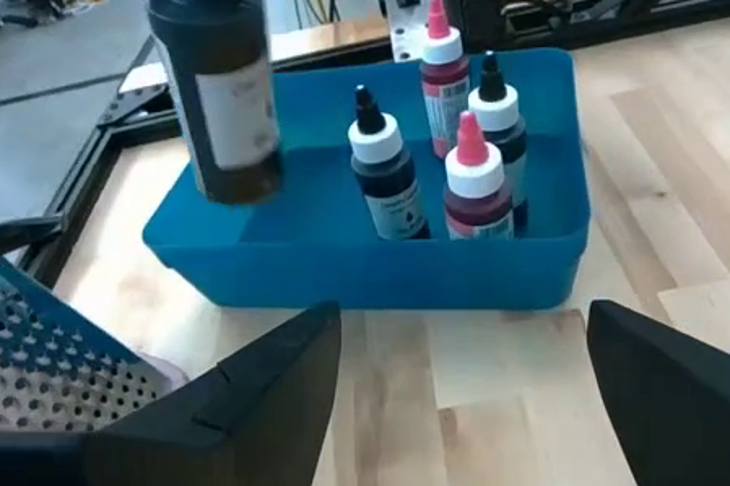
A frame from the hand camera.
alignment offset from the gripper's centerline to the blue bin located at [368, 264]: left by 39 millimeters and down by 59 millimeters
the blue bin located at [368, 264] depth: 282 millimeters
